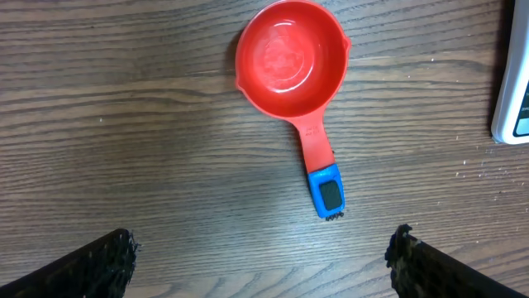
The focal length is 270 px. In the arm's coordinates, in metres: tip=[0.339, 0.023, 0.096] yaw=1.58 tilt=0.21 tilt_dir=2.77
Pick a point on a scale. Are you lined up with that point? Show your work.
Scale: at (509, 129)
Going straight down, the gripper lands at: (253, 159)
Offset right in the picture ~ 0.181 m
Offset up in the picture ~ 0.023 m
Picture right, in the arm's axes = (cos(yaw), sin(yaw)) = (cos(1.58), sin(1.58)) = (-0.009, 1.000)
Picture up, in the arm's axes = (-sin(yaw), cos(yaw)) = (-1.000, -0.009)
Move = offset right * picture right + offset up * picture up = 0.181 * (-0.009, 1.000) + 0.023 * (-1.000, -0.009) = (-0.025, 0.181) m
New position = tip + move = (0.339, 0.023) + (-0.025, 0.181) = (0.314, 0.204) m
Distance to move = sqrt((-0.025)**2 + 0.181**2) = 0.183 m
Lined up (within 0.02 m)? 0.183 >= 0.02, so no
